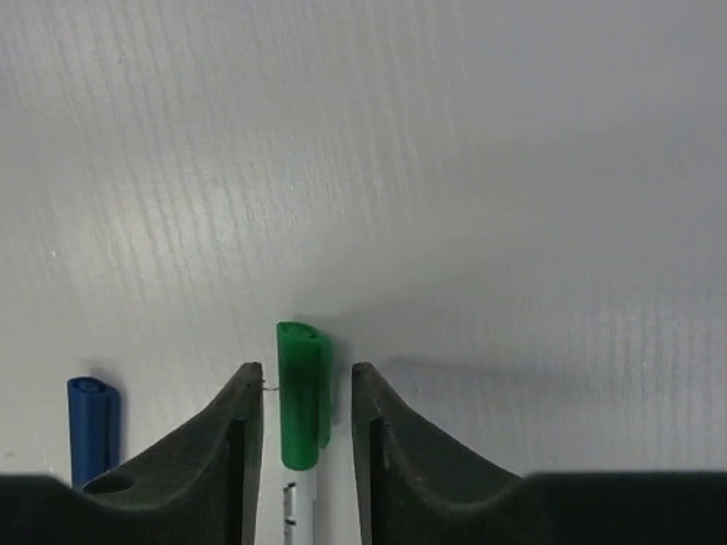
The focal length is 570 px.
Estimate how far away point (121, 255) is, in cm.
16.6
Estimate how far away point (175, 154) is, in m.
0.154
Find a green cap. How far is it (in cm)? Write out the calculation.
Position in the image: (304, 349)
Edges: (304, 325), (309, 469)
Size in pixels = √((309 − 304)² + (469 − 325)²) = 144 px
Real size ≈ 4.2 cm
Distance from the camera = focal length × real size / size in pixels = 570 × 4.2 / 144 = 16.6 cm
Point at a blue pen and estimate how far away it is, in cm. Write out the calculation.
Position in the image: (93, 401)
Edges: (71, 432), (120, 429)
Size in pixels = √((120 − 71)² + (432 − 429)²) = 49 px
Real size ≈ 1.5 cm
Distance from the camera = focal length × real size / size in pixels = 570 × 1.5 / 49 = 17.4 cm
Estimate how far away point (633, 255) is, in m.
0.137
